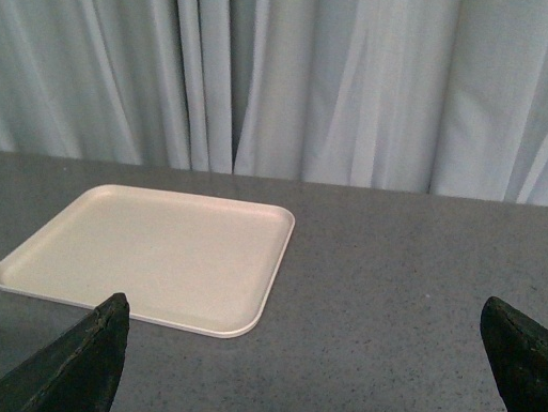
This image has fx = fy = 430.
Q1. Let me know the depth of the surface at (x=183, y=75). Give it in mm. No need to be exact. Write numbers in words.
A1. Six hundred twenty-five millimetres

Q2. Compute the depth difference, the surface at (x=238, y=88) minus the surface at (x=512, y=51). Give it in mm. No need to be exact. Write numbers in words.
A2. One hundred thirty-five millimetres

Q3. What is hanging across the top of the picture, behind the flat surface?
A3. Pale grey curtains are hanging there.

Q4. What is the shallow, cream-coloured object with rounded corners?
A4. It is an empty tray.

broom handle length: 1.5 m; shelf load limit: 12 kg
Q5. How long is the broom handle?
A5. The broom handle is 1.5 m long.

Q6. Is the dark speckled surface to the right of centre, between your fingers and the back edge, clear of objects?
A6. Yes, it's clear.

Q7. I need to know which of the pale curtain located at (x=356, y=58) and the surface at (x=280, y=101) is farther from the camera.
A7. The surface at (x=280, y=101)

